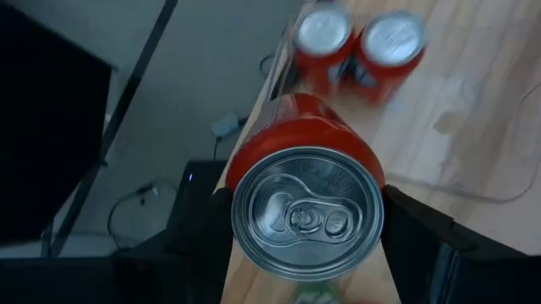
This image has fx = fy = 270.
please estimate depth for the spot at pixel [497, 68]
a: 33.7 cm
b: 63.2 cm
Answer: a: 33.7 cm
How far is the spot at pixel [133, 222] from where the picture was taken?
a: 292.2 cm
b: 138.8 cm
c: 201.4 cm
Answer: b: 138.8 cm
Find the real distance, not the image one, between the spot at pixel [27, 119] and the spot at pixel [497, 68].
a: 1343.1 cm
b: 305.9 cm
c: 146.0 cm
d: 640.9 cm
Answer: c: 146.0 cm
